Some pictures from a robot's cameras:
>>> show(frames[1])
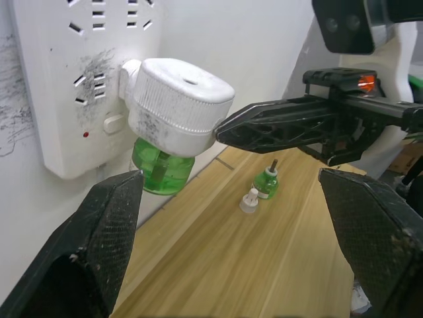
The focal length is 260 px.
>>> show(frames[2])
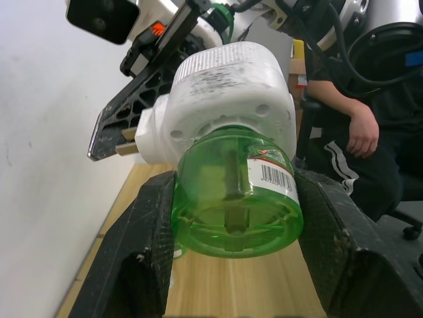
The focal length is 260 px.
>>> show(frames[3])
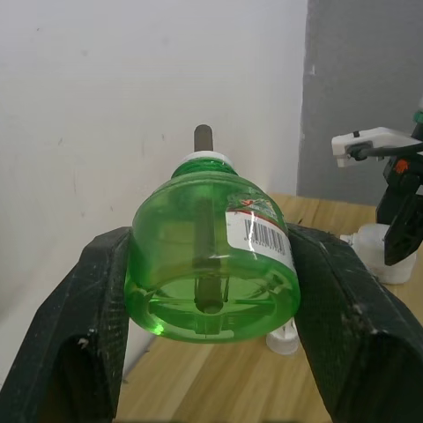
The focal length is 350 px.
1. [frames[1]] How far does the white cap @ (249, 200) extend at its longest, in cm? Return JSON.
{"value_cm": 4.3}
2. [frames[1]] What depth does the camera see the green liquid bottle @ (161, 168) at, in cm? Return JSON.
{"value_cm": 13.7}
